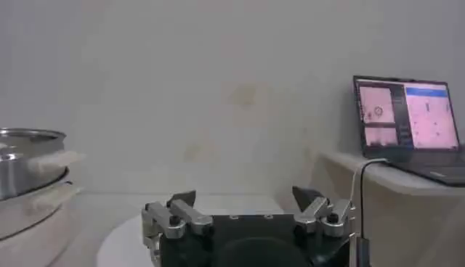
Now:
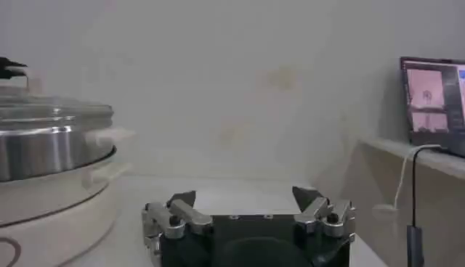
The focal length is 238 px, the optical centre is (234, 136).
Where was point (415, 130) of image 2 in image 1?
[368, 143]
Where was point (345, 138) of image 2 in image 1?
[306, 152]
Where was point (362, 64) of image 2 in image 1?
[319, 82]
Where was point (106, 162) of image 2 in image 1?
[54, 187]
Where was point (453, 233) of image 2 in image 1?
[409, 238]
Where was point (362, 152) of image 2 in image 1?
[323, 165]
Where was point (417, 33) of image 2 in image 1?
[367, 54]
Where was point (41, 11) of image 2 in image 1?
out of view
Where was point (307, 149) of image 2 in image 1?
[271, 163]
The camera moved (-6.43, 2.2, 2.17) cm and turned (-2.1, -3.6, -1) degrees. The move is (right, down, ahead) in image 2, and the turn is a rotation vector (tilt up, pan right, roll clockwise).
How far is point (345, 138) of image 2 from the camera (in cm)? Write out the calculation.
In image 1: (306, 152)
Lens distortion: small
With the camera's turn undone = (306, 152) rotated by (2.1, 3.6, 1) degrees = (322, 145)
Disparity in x = 322 - 345 = -23 px
Pixels from centre = 322 - 234 = 88 px
Depth = (focal length * move right - pixels from centre * move ahead) / disparity = (238 * (-6.43) - 88 * 2.17) / (-23) = (-1530.34 - 190.96) / (-23) = -1721.3 / (-23) = 74.8 cm
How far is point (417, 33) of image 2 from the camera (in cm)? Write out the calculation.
In image 1: (367, 54)
Lens distortion: small
With the camera's turn undone = (367, 54) rotated by (2.1, 3.6, 1) degrees = (391, 43)
Disparity in x = 391 - 417 = -26 px
Pixels from centre = 391 - 234 = 157 px
Depth = (focal length * move right - pixels from centre * move ahead) / disparity = (238 * (-6.43) - 157 * 2.17) / (-26) = (-1530.34 - 340.69) / (-26) = -1871.03 / (-26) = 72.0 cm
